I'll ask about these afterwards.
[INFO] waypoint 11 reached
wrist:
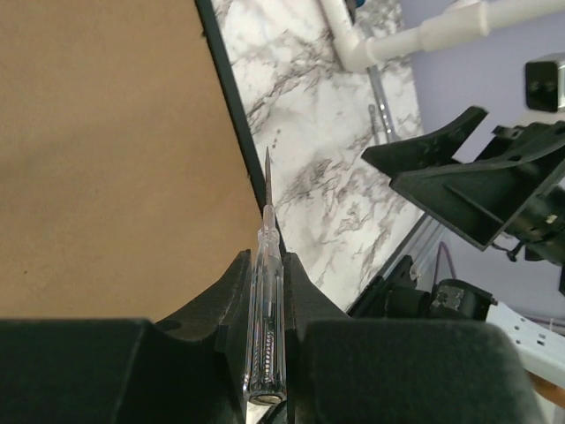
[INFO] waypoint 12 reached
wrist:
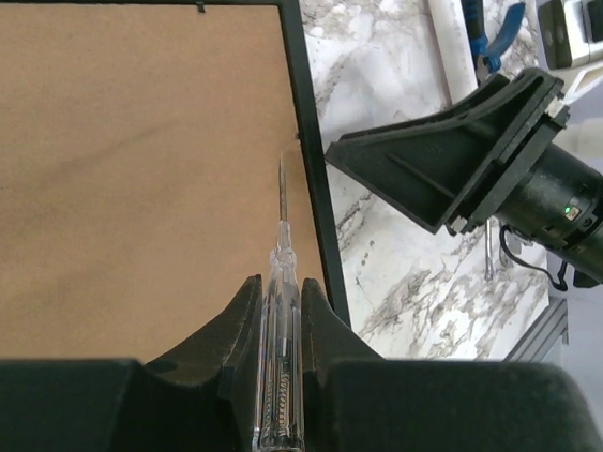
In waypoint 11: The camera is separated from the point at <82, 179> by 24.1cm.
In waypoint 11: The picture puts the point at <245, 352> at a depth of 10.6cm.
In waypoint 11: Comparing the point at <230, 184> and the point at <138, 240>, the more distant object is the point at <230, 184>.
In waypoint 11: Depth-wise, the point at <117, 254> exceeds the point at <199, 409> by 19.8cm.
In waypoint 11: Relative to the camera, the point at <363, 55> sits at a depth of 43.4cm.
